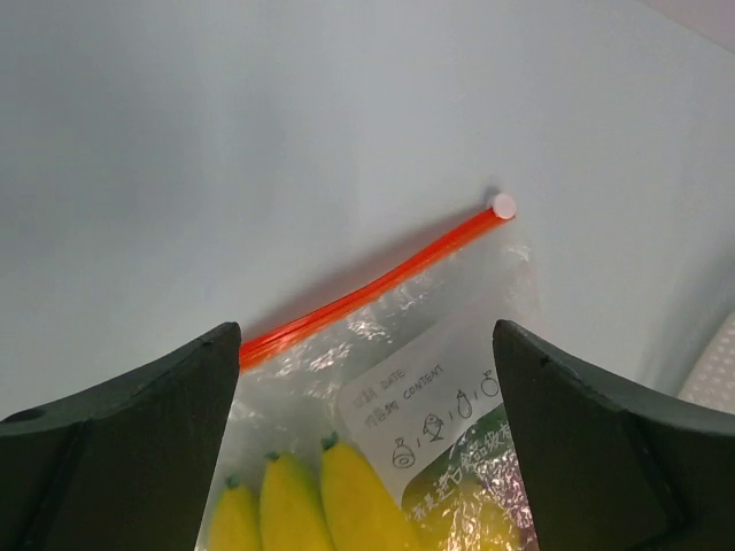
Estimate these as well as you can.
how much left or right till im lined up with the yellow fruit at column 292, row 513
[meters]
Close to 0.035 m to the left.
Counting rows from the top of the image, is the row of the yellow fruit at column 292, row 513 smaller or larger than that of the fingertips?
The row number is larger for the yellow fruit at column 292, row 513.
